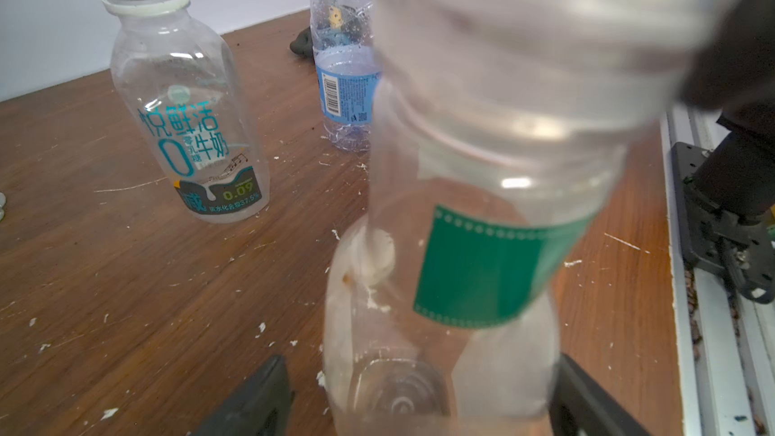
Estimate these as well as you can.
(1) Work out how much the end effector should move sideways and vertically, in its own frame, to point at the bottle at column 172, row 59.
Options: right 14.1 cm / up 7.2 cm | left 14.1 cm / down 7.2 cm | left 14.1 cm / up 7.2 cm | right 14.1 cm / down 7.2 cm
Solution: left 14.1 cm / up 7.2 cm
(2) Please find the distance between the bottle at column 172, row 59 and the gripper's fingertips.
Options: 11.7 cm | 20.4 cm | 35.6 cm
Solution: 20.4 cm
